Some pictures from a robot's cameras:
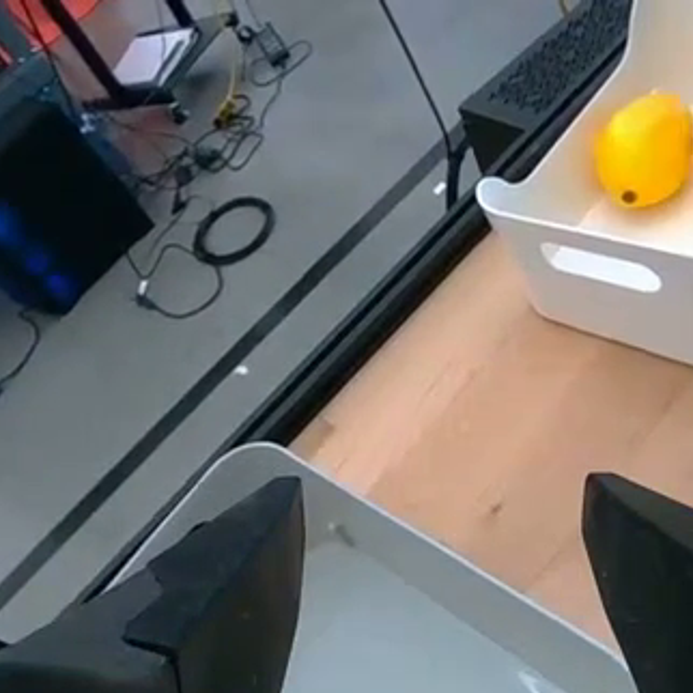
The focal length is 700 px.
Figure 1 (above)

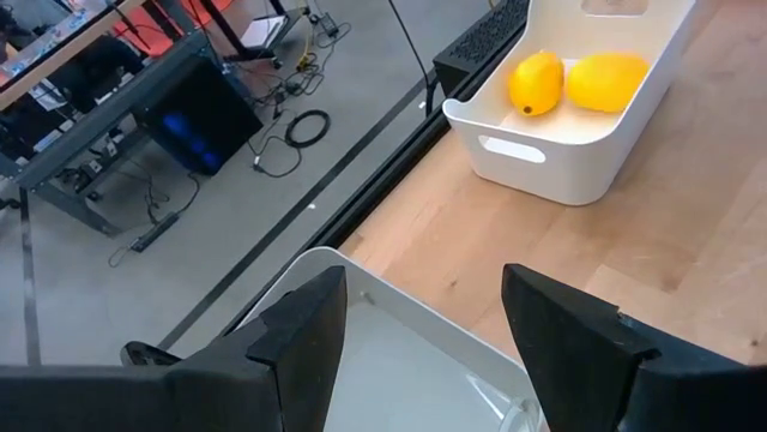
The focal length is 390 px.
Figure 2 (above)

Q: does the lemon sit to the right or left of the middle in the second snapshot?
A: Right
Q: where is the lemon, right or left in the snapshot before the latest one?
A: Right
